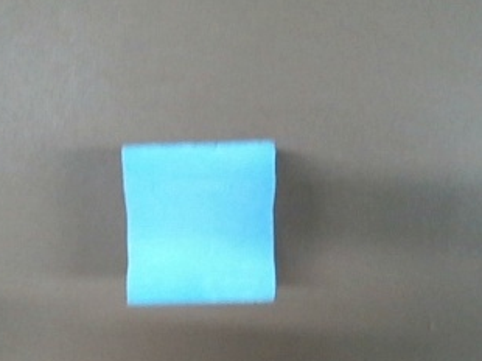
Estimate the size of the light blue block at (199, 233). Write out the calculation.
Real span ≈ 6.1 cm
Edge pixels: (197, 143), (202, 304)
Span in the image = √((202 - 197)² + (304 - 143)²) = 161 px
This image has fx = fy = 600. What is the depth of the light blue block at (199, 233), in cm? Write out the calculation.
Distance from the camera = focal length · real span / span in the image = 600 · 6.1 / 161 = 22.7 cm
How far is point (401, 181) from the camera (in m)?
0.279
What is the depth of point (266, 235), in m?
0.230
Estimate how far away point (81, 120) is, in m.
0.278
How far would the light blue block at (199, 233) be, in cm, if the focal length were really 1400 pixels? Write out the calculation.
Distance from the camera = focal length · real span / span in the image = 1400 · 6.1 / 161 = 53.0 cm
